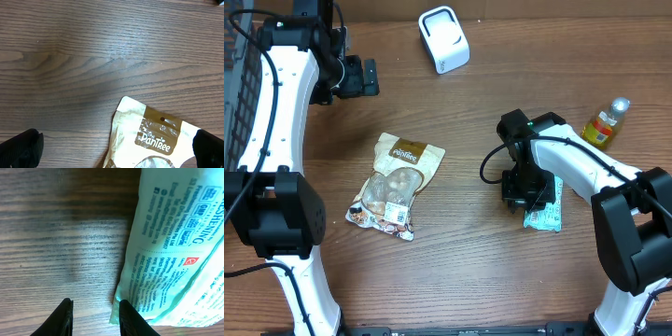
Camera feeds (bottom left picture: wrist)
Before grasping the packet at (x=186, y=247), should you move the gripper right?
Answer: yes
